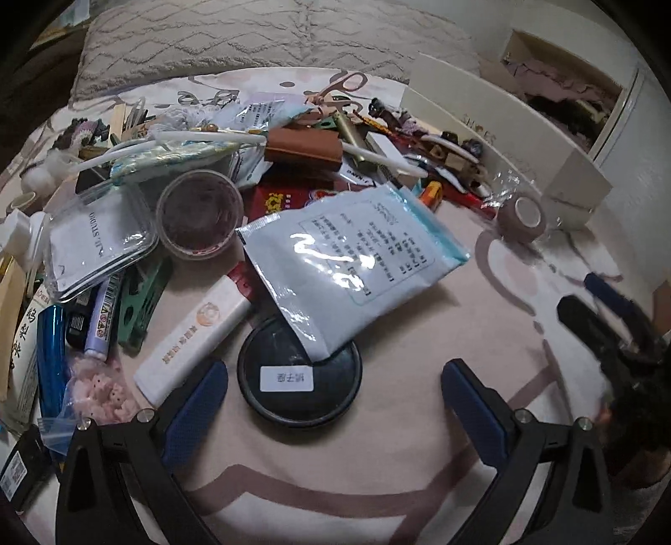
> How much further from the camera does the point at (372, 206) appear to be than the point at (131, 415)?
5.1 centimeters
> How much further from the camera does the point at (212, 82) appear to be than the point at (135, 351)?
20.2 centimeters
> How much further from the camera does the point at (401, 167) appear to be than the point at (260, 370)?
6.7 centimeters
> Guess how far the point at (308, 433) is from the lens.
8.9 centimeters
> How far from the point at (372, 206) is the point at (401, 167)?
5.5 centimeters
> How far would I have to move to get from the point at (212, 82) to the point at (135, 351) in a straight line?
44.0 centimeters
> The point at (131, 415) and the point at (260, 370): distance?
6.4 centimeters
